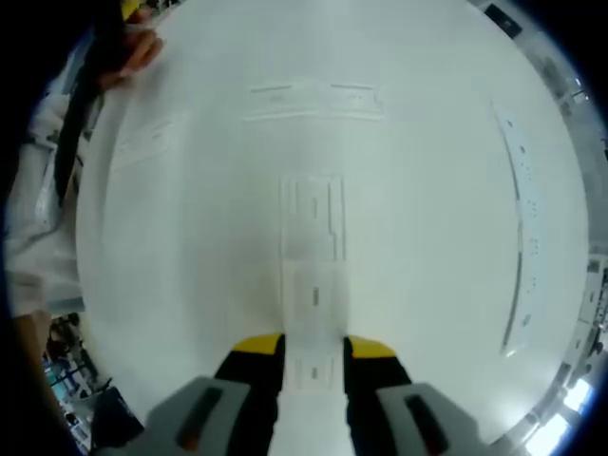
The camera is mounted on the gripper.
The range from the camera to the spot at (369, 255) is 11.8 cm.
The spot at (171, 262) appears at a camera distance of 12.0 cm.
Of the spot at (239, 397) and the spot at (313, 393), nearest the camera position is the spot at (239, 397).
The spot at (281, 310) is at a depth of 12.0 cm.
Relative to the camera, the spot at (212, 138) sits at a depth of 11.7 cm.
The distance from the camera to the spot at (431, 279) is 11.8 cm.
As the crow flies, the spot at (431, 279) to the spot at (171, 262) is 18.6 cm.
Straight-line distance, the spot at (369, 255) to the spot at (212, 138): 13.6 cm.
